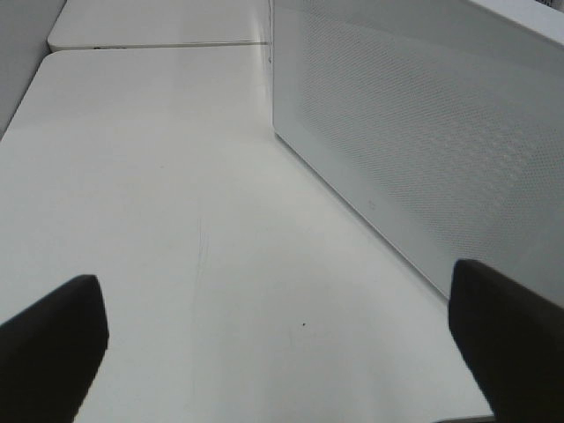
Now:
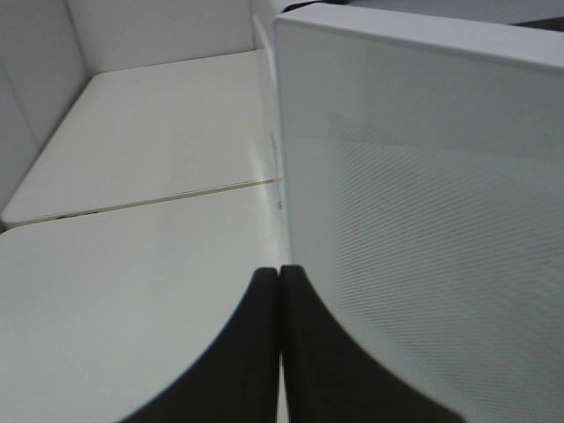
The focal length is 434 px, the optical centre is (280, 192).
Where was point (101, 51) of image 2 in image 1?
out of view
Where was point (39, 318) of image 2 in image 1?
[89, 115]
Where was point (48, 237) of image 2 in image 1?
[88, 61]
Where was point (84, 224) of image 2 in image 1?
[115, 55]
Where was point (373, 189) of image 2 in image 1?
[323, 37]
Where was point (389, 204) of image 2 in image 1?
[330, 47]
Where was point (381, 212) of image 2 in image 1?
[326, 52]
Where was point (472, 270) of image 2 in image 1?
[364, 86]
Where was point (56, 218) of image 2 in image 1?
[92, 48]
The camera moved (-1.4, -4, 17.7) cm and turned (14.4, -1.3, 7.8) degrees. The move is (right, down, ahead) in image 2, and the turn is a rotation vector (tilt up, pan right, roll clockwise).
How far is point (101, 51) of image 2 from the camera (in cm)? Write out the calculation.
Same point in image 1: out of view, so can't triangulate
Estimated depth ≈ 99.1 cm
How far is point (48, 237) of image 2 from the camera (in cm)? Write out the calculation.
Same point in image 1: (88, 61)
Lens distortion: small
Corrected for the turn = (88, 61) rotated by (-14.4, 1.3, -7.8) degrees = (98, 199)
Parallax in x = 98 − 48 = 50 px
Pixels from centre = 98 − 280 = -182 px
Depth = (focal length × move right − pixels from centre × move ahead) / parallax = (434 × (-1.4) − (-182) × 17.7) / 50 = (-607.6 − (-3221.4)) / 50 = 2613.8 / 50 = 52.3 cm
